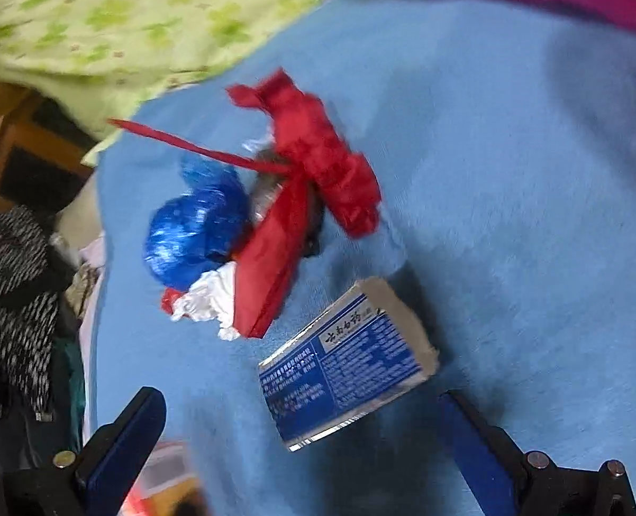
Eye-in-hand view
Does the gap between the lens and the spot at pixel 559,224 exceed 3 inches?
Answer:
Yes.
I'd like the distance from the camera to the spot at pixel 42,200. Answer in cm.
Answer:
Around 81.7 centimeters.
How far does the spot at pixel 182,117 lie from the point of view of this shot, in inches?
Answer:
Around 20.2 inches.
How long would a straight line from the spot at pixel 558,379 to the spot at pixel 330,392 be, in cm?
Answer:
Around 11.9 centimeters.
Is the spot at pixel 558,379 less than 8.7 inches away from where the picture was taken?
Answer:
Yes.
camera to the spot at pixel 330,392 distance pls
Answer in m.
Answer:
Around 0.151 meters.
